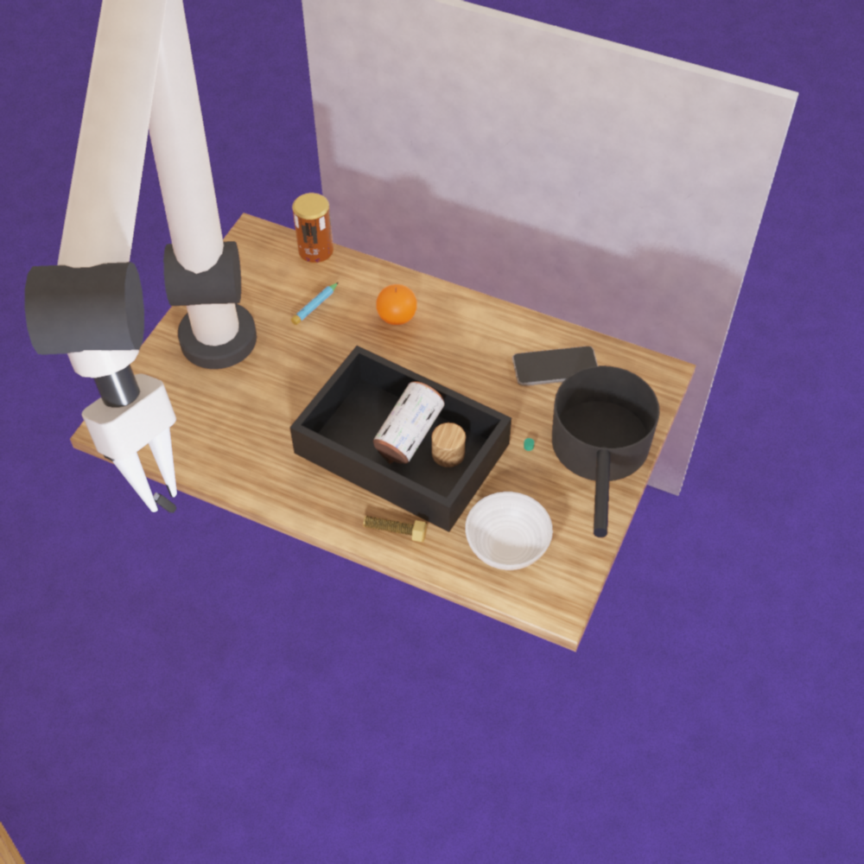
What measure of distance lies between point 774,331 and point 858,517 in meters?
0.60

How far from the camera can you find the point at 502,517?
1950 mm

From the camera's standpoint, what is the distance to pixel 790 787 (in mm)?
2587

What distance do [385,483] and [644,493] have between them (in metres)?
1.23

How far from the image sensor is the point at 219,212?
3589 mm

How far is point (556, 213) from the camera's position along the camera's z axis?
245.2 cm

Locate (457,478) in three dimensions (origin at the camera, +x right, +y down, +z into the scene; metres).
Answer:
(0.042, 0.076, 2.002)

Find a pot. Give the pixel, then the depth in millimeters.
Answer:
(605, 422), 2065 millimeters

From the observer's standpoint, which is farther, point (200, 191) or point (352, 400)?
point (352, 400)

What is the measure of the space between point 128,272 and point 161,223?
224.9cm

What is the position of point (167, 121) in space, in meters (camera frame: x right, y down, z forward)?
(-0.387, -0.454, 1.785)

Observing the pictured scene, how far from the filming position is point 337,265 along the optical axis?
2.28m

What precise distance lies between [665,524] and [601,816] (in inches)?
29.17

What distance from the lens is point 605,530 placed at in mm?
1805

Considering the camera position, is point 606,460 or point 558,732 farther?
point 558,732

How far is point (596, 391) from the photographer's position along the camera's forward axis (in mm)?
2070

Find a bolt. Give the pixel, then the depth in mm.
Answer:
[397,527], 1925 mm

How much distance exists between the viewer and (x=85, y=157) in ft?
4.82

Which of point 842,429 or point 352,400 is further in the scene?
point 842,429
